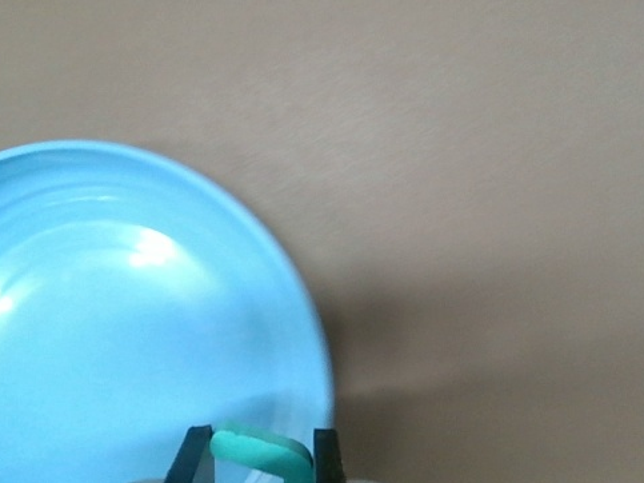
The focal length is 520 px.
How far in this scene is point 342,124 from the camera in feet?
0.706

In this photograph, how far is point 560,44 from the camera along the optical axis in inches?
8.45

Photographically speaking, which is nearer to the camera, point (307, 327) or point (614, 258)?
point (307, 327)

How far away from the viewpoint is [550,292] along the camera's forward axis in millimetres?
217

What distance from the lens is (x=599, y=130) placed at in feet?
0.707

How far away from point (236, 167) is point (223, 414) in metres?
0.103

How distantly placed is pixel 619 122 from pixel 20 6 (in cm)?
25.3

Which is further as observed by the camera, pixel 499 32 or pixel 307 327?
pixel 499 32

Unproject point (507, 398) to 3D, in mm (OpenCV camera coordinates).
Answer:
(77, 66, 217)

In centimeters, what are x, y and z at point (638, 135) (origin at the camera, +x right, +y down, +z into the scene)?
(12.7, -4.3, 21.6)

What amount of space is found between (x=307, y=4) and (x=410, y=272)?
118 millimetres

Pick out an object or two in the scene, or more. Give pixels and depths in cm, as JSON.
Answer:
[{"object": "blue plate", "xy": [22, 335], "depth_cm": 21.2}]

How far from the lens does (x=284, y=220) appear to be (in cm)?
21.6

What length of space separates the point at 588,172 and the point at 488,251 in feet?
0.167

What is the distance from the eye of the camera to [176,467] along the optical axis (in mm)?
130

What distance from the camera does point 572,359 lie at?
21.7 cm

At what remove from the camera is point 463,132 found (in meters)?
0.215
